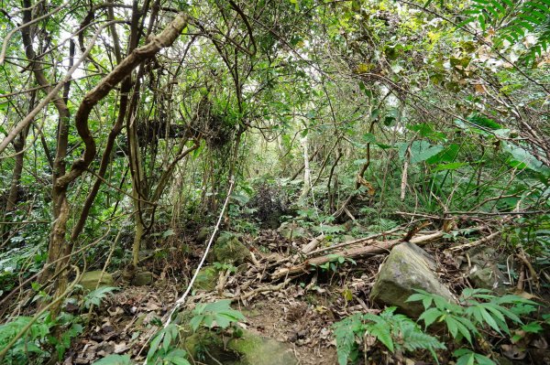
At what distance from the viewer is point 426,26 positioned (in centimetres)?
363

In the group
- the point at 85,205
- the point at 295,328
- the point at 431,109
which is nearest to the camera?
the point at 85,205

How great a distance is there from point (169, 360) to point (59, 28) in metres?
3.60

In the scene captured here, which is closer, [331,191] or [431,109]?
[431,109]

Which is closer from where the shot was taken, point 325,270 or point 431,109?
point 325,270

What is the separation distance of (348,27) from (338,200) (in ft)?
8.57

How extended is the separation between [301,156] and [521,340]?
5.89 m

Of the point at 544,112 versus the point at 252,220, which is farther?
the point at 252,220

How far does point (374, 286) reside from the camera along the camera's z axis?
238 cm

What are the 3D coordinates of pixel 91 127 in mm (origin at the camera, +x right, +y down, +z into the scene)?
(-2345, -702, 3557)

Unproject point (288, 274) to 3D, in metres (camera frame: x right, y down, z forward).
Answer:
(0.14, 0.98, 2.94)

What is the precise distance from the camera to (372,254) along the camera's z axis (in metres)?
2.91

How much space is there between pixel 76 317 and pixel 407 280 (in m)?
2.50

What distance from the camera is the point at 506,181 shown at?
3.44 metres

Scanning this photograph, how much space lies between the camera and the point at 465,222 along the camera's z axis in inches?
120

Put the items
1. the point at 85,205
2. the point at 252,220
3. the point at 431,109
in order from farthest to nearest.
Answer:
the point at 252,220 → the point at 431,109 → the point at 85,205

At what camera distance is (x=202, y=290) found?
272 centimetres

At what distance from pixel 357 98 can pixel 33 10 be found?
4648 mm

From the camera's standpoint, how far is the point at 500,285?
2223 millimetres

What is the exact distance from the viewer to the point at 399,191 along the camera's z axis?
169 inches

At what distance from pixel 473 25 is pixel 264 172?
516cm

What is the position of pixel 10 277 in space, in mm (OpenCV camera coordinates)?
(-2863, 1032, 3018)

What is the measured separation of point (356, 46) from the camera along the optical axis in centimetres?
340
